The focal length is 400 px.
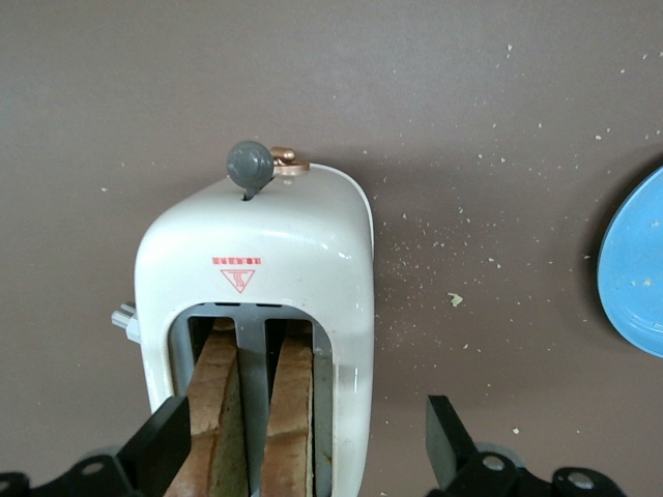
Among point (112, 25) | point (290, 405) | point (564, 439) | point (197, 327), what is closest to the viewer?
point (290, 405)

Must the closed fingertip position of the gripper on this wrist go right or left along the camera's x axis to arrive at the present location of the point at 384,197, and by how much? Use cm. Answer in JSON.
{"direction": "right", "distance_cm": 5.3}

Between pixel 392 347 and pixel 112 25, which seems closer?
pixel 112 25

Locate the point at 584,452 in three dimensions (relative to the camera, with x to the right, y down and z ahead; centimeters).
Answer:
(26.4, 21.2, 42.0)

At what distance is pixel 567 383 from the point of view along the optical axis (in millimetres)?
395

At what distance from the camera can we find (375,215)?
0.350 metres

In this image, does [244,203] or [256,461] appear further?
[256,461]

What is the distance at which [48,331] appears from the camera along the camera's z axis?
15.96 inches

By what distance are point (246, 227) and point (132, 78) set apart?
0.219 meters

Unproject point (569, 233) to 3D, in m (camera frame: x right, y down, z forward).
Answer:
(0.204, -0.017, 0.347)

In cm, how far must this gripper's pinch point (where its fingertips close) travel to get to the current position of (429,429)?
4.9

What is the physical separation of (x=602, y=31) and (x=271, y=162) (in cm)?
27.7

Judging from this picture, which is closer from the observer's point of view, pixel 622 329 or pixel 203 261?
pixel 203 261

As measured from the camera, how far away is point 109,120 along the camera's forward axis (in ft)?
1.100

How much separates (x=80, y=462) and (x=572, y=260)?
1.239 ft

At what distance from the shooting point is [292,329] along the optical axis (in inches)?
9.16

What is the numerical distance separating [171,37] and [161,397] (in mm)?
267

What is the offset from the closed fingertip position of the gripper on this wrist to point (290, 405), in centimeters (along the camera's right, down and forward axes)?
(-1.1, 0.9, 2.4)

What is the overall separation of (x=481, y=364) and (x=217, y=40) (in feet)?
1.222

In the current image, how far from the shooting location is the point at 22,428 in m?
0.447

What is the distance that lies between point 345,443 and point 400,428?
0.703 ft

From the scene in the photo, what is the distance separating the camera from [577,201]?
33.8 cm

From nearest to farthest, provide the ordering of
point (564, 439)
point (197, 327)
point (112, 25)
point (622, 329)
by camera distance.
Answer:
point (197, 327), point (112, 25), point (622, 329), point (564, 439)

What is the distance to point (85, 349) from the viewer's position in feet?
1.344

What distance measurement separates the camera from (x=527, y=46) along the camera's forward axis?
30.3 cm

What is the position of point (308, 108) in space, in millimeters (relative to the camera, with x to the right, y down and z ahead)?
(-22, -118, 325)

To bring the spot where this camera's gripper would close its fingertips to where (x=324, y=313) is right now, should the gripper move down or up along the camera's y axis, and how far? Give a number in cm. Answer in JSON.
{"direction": "up", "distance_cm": 3.2}
